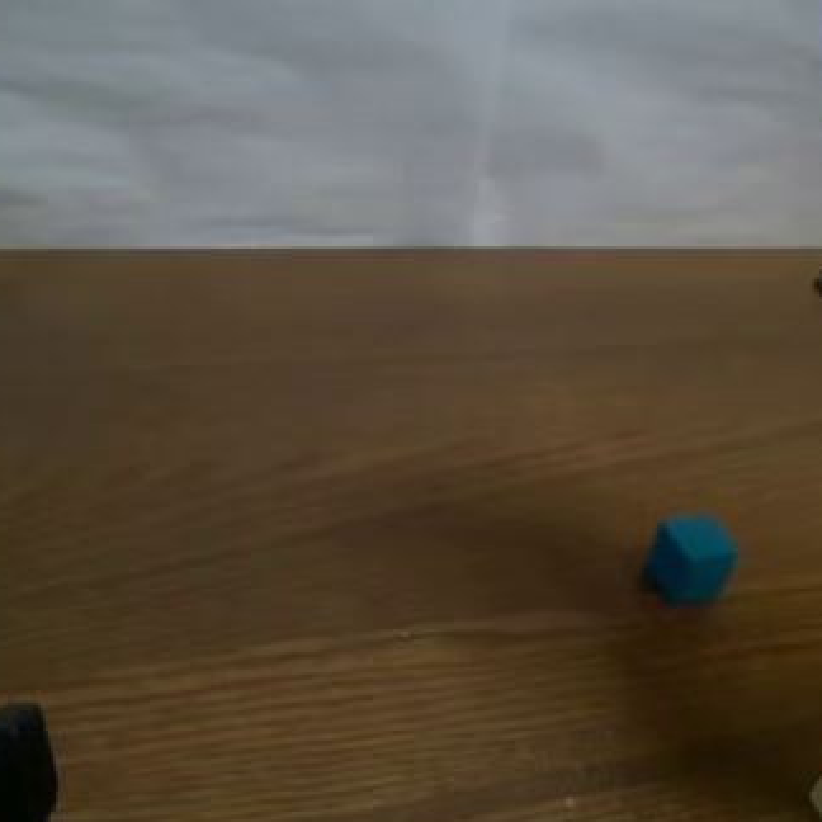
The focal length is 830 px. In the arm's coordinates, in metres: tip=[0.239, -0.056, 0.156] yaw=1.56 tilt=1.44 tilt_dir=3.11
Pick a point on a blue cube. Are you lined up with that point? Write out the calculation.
Blue cube: pixel (688, 567)
Where the gripper would land, going straight down: below the image
Gap right in the image ~ 0.114 m
Gap up in the image ~ 0.212 m
Image right, in the arm's axes = (cos(yaw), sin(yaw)) = (cos(1.56), sin(1.56)) = (0.011, 1.000)
Image up, in the arm's axes = (-sin(yaw), cos(yaw)) = (-1.000, 0.011)
Move = gap right * image right + gap up * image up = 0.114 * (0.011, 1.000) + 0.212 * (-1.000, 0.011) = (-0.211, 0.116) m
Goal = tip + move = (0.239, -0.056) + (-0.211, 0.116) = (0.028, 0.060) m
Length of the move = sqrt((-0.211)**2 + 0.116**2) = 0.241 m
Lined up (within 0.02 m)? 0.241 >= 0.02, so no
